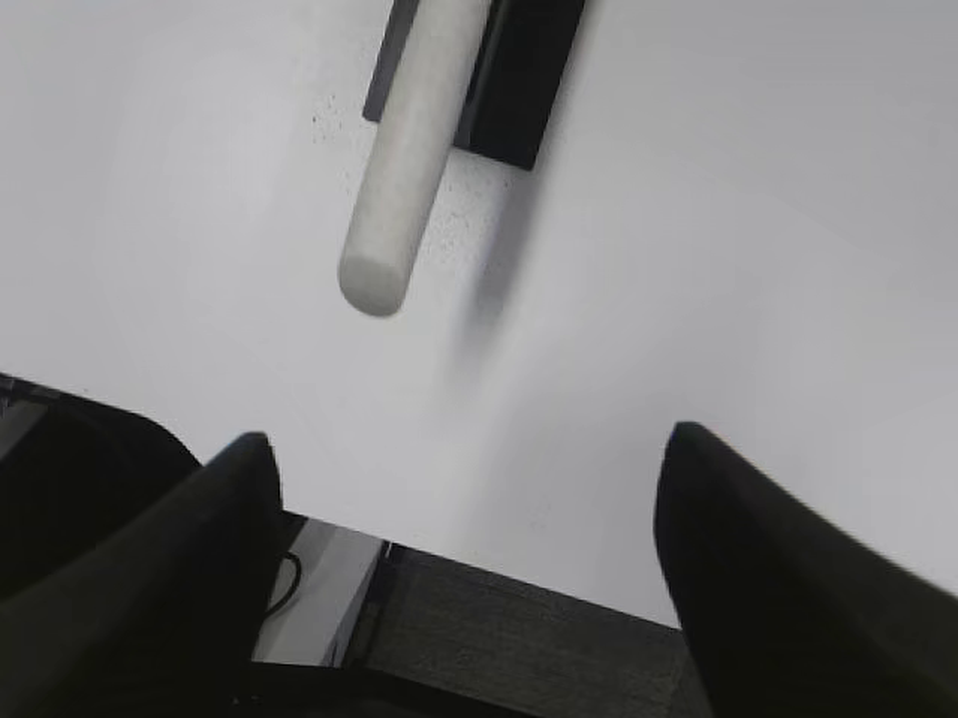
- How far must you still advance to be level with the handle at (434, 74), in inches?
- I'd say 3.7 in.
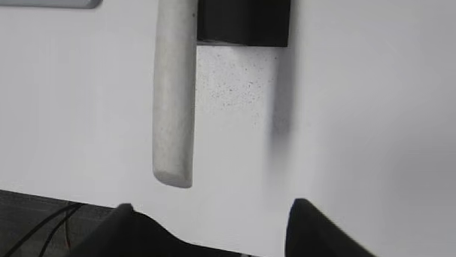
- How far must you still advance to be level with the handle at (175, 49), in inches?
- I'd say 2.9 in.
